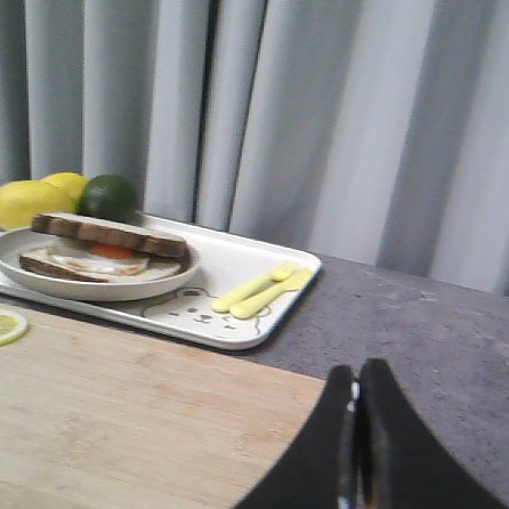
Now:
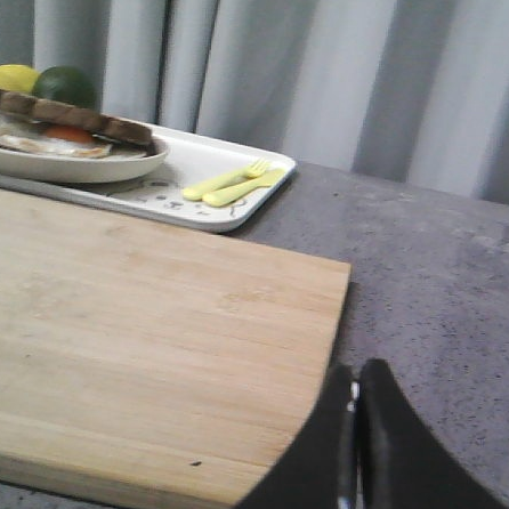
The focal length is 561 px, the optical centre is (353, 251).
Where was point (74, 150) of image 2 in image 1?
[114, 267]
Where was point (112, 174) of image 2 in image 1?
[147, 292]
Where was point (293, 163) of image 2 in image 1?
[319, 262]
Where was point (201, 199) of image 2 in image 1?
[228, 311]
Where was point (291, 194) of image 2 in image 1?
[315, 297]
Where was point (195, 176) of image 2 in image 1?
[225, 282]
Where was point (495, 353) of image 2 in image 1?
[505, 495]
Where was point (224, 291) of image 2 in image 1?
[241, 430]
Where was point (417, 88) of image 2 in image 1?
[440, 188]
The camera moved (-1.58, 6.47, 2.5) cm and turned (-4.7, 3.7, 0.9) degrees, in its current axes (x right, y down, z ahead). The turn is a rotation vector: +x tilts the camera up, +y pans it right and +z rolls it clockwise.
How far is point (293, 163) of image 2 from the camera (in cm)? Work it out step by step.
In image 1: (319, 262)
Lens distortion: small
Corrected for the turn = (319, 262) rotated by (4.7, -3.7, -0.9) degrees = (282, 217)
Disparity in y = 217 − 163 = 54 px
Pixels from centre = 217 − 251 = -34 px
Depth = (focal length × move down − pixels from centre × move ahead) / disparity = (561 × 6.47 − (-34) × 2.5) / 54 = (3629.67 − (-85)) / 54 = 3714.67 / 54 = 68.8 cm
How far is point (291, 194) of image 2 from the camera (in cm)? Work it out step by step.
In image 1: (315, 297)
Lens distortion: small
Corrected for the turn = (315, 297) rotated by (4.7, -3.7, -0.9) degrees = (279, 252)
Disparity in y = 252 − 194 = 58 px
Pixels from centre = 252 − 251 = 1 px
Depth = (focal length × move down − pixels from centre × move ahead) / disparity = (561 × 6.47 − 1 × 2.5) / 58 = (3629.67 − 2.5) / 58 = 3627.17 / 58 = 62.5 cm
